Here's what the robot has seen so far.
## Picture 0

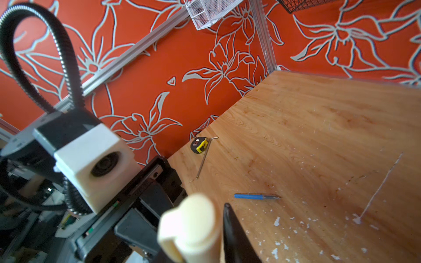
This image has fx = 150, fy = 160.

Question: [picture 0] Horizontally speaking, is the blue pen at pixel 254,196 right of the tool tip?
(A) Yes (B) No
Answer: (A) Yes

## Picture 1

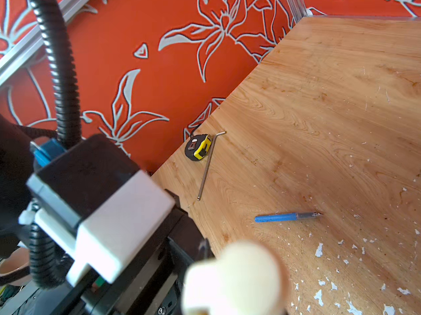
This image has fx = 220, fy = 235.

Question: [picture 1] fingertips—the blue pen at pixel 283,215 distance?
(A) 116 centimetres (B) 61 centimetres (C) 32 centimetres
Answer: (C) 32 centimetres

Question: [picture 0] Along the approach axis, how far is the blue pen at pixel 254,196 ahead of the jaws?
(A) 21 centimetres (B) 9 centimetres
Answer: (A) 21 centimetres

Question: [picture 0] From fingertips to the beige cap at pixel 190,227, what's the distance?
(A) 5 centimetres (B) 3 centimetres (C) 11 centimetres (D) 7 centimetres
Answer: (B) 3 centimetres

